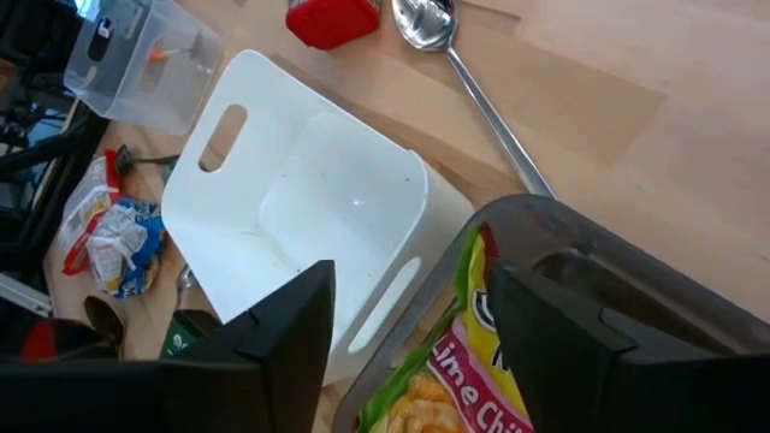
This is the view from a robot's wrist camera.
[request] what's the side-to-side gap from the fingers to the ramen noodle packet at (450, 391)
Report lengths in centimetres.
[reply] 1.3 cm to the right, roughly.
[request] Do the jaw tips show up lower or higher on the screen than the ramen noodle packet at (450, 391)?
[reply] The jaw tips are higher in the picture.
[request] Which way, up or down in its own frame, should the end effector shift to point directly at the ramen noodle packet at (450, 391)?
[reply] Shift down.
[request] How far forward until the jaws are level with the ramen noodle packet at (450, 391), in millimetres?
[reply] Looks like 12 mm.
